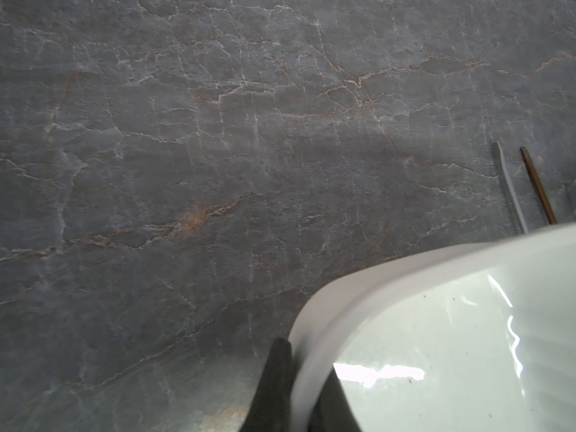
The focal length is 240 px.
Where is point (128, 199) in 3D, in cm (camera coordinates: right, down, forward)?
(-8.7, -0.8, 13.3)

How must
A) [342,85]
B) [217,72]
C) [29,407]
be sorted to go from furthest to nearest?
1. [342,85]
2. [217,72]
3. [29,407]

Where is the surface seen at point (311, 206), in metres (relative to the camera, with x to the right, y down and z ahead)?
(0.015, -0.006, 0.159)

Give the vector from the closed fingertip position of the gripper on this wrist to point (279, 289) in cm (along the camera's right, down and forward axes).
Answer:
(-0.6, -0.8, 5.0)

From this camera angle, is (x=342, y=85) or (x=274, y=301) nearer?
(x=274, y=301)

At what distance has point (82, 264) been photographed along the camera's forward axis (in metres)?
0.12

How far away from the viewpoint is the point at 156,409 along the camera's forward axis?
12.2 centimetres

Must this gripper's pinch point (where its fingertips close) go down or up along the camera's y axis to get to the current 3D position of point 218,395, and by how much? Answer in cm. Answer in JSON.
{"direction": "down", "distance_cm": 3.9}

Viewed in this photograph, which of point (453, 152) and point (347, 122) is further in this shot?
point (453, 152)

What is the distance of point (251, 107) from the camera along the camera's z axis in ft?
0.52

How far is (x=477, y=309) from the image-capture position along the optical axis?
0.17 metres

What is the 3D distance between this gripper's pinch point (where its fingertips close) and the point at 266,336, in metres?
0.05

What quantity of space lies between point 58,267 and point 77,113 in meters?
0.08

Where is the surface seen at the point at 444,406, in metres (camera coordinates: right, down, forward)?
(0.100, 0.114, 0.155)

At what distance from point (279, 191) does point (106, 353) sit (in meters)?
0.12

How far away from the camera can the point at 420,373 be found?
0.512ft

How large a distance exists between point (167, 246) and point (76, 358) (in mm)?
62

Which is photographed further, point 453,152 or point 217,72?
point 453,152

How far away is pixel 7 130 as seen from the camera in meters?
0.12

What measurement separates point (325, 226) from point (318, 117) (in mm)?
73

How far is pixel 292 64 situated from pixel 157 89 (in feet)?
0.30

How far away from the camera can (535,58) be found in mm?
251

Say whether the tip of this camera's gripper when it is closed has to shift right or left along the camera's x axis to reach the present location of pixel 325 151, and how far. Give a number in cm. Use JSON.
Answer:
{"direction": "right", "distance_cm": 2.5}

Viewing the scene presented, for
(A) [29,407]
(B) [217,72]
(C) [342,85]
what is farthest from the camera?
(C) [342,85]

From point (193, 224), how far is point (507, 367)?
231mm

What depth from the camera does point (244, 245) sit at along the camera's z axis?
0.14 m

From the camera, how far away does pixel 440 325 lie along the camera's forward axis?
0.17m
